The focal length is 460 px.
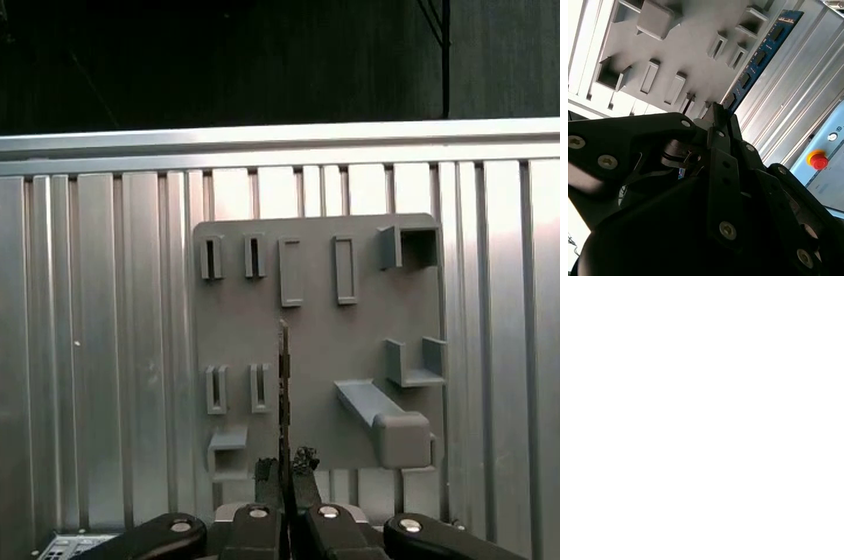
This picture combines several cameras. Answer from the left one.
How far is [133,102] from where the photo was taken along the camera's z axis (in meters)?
1.202

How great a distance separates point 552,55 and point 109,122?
3.924 ft

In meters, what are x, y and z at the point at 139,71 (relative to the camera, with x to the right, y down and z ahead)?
(-0.372, -0.552, 1.205)

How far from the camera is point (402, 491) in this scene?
407 mm

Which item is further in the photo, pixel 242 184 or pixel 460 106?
pixel 460 106

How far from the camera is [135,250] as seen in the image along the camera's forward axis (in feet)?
1.299

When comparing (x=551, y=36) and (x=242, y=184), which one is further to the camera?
(x=551, y=36)

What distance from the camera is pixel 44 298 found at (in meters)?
0.391

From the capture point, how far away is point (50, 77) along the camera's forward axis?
1.196 m

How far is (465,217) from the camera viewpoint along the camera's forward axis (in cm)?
41.2

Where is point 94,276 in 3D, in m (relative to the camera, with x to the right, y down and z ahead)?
(-0.162, -0.003, 0.393)

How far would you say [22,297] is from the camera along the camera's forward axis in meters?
0.389

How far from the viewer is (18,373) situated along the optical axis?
39.0 cm

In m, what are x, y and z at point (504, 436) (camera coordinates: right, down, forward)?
(0.195, 0.137, 0.409)

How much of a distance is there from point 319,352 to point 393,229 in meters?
0.120

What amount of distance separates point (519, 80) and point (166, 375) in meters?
1.297

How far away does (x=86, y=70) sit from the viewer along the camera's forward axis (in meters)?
1.200

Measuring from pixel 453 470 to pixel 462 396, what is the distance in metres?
0.066

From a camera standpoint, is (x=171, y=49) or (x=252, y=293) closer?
(x=252, y=293)

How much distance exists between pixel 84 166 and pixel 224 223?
5.26 inches

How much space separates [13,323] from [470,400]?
0.404 meters
